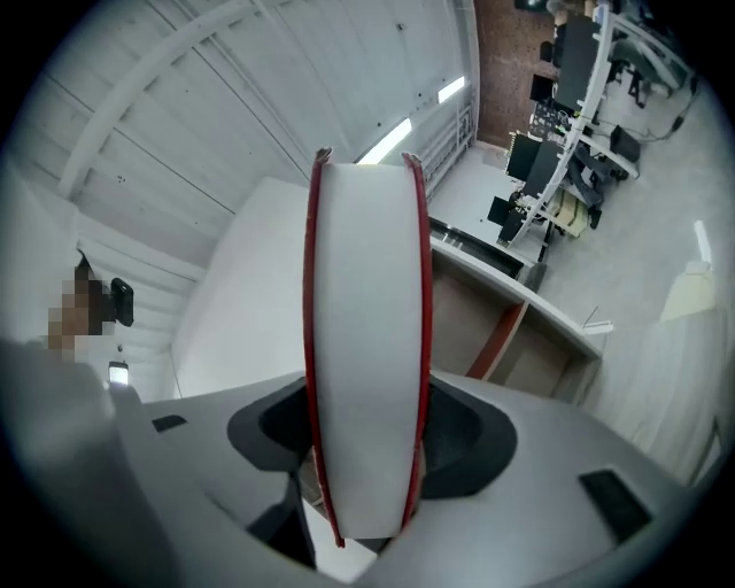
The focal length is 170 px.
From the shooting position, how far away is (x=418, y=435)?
65 millimetres

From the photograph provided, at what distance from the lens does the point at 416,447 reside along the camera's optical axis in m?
0.065

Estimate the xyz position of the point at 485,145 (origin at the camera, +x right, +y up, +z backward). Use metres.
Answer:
(2.889, 3.658, -3.103)

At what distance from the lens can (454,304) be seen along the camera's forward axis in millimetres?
499

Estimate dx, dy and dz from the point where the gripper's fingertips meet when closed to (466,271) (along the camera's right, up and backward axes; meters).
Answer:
(0.262, 0.103, -0.316)

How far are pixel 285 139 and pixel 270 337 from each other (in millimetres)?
1692

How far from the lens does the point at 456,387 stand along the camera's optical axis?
62 mm

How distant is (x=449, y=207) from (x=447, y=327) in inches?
141.56

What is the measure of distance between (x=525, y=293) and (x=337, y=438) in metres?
0.476

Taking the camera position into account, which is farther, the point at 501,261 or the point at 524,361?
the point at 501,261

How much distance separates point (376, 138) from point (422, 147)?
1.184 m

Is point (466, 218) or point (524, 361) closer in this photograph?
point (524, 361)

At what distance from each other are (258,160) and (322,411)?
187.2 cm

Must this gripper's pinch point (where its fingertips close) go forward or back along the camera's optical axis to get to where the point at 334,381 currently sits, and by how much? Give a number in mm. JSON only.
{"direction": "back", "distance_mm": 41}

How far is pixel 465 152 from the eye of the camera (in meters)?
3.358

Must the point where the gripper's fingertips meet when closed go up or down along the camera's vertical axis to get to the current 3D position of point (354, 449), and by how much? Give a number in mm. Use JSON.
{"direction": "down", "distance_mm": 21}

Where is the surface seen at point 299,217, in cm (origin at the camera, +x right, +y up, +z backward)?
(-38.8, 39.7, -86.5)

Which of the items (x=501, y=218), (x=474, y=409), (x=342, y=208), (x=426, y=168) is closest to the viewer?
(x=474, y=409)

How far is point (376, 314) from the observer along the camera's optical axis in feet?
0.221

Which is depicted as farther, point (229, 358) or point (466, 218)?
point (466, 218)

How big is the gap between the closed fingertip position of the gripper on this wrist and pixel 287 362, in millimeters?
679

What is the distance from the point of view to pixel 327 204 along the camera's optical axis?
0.067 m

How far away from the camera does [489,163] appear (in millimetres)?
3064

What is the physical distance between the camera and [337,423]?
64 mm

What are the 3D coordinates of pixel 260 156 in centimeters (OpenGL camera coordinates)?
(-96.1, 116.7, -113.4)

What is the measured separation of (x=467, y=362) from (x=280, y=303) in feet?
2.513

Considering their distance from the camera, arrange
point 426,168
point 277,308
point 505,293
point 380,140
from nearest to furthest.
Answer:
point 505,293 → point 277,308 → point 380,140 → point 426,168
